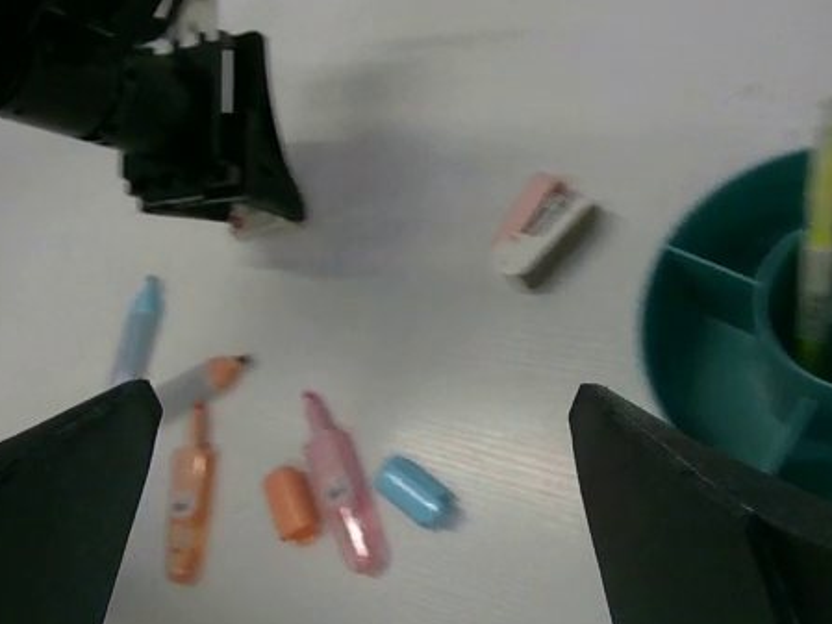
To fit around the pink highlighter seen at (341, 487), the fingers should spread three centimetres.
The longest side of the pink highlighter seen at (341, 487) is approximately twelve centimetres.
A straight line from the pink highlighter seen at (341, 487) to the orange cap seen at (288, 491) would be three centimetres long.
